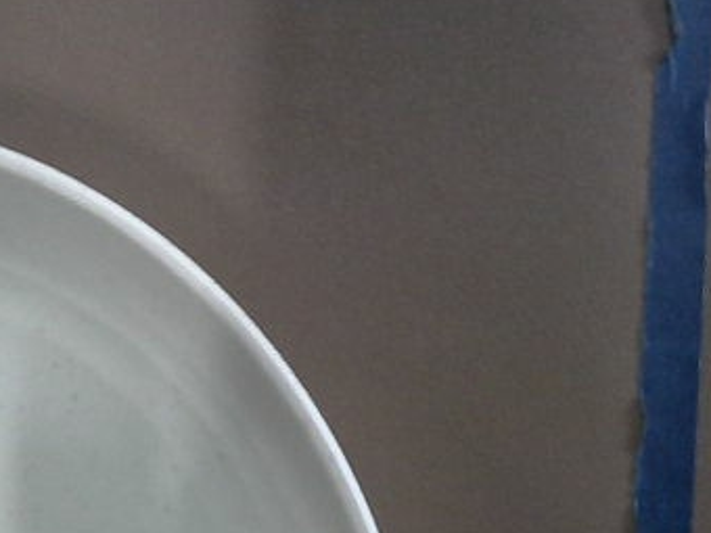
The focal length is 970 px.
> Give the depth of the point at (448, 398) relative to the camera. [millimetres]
175 mm
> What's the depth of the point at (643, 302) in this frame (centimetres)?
17.4 cm
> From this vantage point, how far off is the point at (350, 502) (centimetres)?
15.4 cm
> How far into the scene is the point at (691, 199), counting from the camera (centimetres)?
17.5 cm
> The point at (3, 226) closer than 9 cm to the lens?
No
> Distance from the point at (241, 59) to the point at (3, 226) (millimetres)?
53 mm
